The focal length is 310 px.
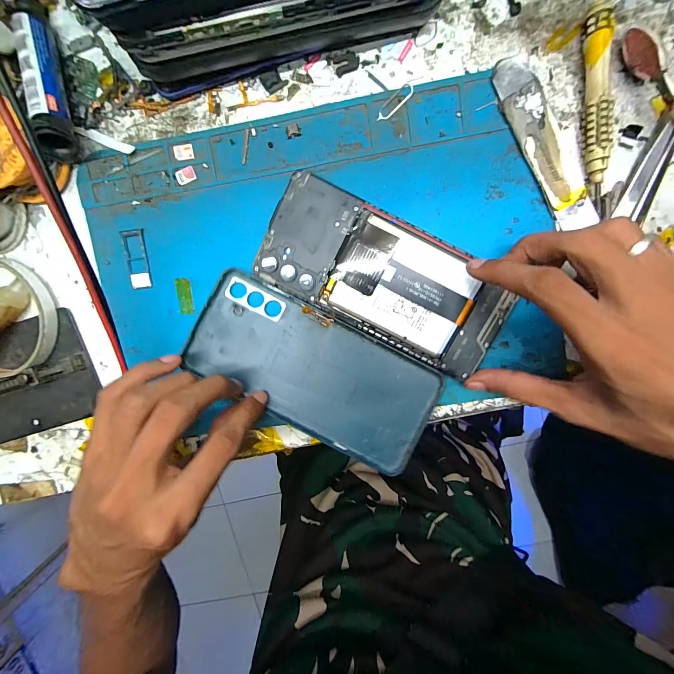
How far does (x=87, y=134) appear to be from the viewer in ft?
0.67

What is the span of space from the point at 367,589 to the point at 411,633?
0.185 ft

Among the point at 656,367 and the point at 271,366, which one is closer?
the point at 656,367

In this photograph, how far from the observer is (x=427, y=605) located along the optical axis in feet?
0.77

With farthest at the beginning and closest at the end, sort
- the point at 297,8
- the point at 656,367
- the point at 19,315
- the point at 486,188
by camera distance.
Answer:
the point at 19,315
the point at 486,188
the point at 297,8
the point at 656,367

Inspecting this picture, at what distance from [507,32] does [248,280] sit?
21.4 cm

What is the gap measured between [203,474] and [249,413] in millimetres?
41

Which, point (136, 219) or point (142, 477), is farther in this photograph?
point (136, 219)

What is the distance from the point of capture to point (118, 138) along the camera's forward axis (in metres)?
0.20

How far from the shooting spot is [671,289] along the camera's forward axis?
5.37 inches

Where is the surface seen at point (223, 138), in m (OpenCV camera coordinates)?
(-0.072, -0.126, 0.199)

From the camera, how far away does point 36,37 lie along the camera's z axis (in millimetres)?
180

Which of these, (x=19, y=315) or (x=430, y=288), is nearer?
(x=430, y=288)

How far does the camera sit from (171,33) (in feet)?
0.50

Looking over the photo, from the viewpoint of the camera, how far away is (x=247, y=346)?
0.21 metres

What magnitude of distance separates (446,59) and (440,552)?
37.0cm

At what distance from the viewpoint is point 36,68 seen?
0.18 metres

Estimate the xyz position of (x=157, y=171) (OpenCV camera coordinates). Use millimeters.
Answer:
(-117, -108, 205)

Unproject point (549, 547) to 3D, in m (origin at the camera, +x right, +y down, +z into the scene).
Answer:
(0.754, 0.747, 1.112)

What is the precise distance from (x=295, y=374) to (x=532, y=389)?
5.58 inches

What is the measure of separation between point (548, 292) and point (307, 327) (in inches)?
5.30

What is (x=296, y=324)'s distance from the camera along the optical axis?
0.21 m

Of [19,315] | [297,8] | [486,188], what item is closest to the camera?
[297,8]
